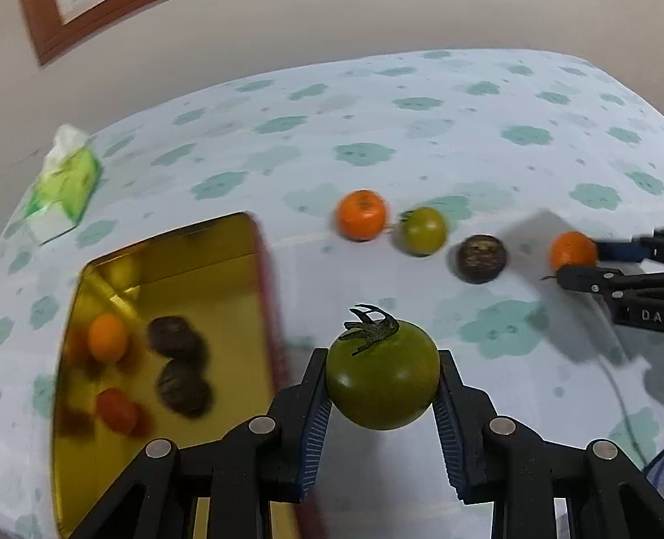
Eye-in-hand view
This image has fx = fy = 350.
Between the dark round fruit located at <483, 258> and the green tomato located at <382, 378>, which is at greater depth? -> the dark round fruit
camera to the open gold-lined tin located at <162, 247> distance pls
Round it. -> about 26cm
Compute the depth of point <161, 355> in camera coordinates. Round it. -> about 22cm
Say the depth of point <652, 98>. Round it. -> about 73cm
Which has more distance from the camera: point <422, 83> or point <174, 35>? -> point <174, 35>
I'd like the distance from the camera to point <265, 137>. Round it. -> about 42cm
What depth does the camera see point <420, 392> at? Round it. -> about 10cm
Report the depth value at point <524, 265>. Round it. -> about 25cm
